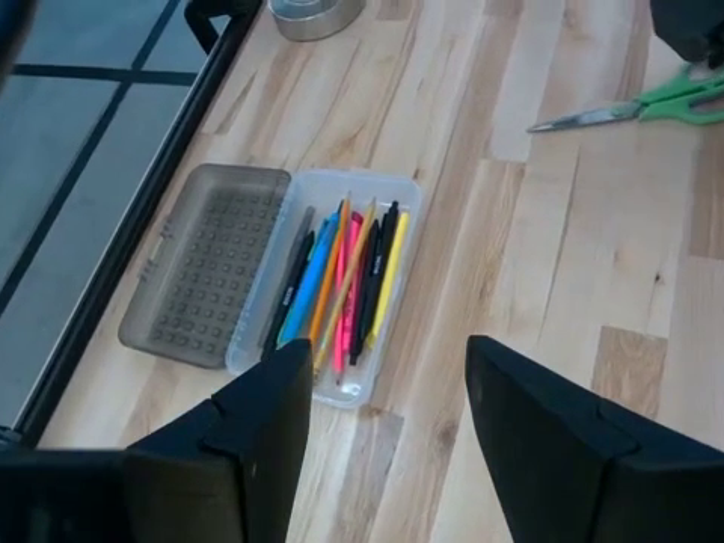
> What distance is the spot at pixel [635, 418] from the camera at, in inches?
The range from the camera to the spot at pixel [635, 418] is 2.7 inches.
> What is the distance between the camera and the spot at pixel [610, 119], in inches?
The depth of the spot at pixel [610, 119] is 18.4 inches.
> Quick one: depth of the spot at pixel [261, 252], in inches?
As far as I can tell, the spot at pixel [261, 252] is 19.9 inches from the camera.
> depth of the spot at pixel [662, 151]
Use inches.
Seen from the camera, the spot at pixel [662, 151] lies at a depth of 17.4 inches.
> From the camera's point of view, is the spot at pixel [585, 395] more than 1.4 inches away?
Yes.
